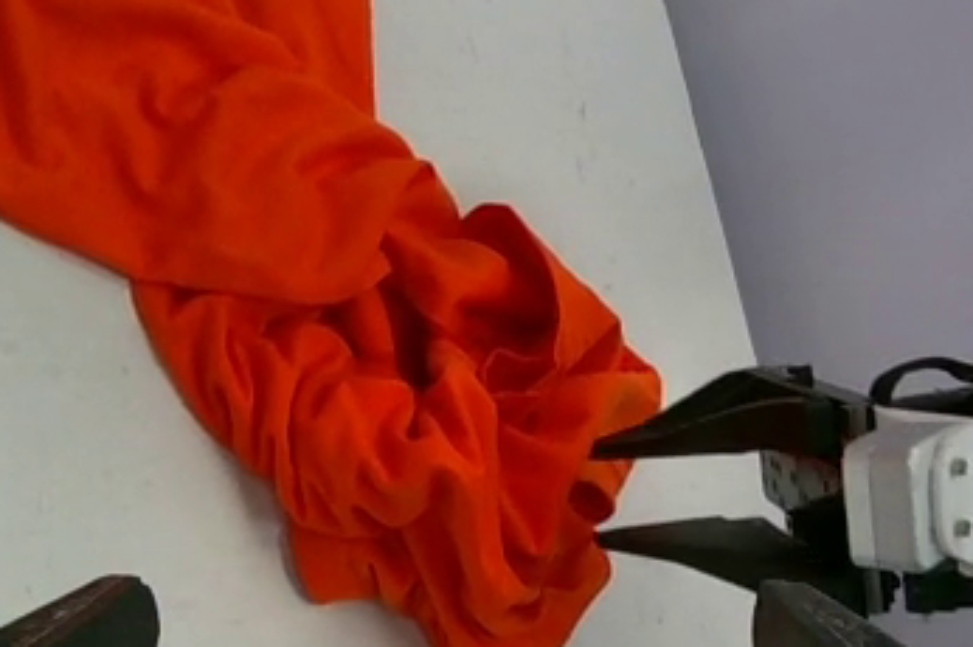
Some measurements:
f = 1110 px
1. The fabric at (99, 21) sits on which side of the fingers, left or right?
Left.
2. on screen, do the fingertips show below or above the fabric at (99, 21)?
Below.
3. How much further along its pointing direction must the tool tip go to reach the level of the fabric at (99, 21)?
27.8 cm.
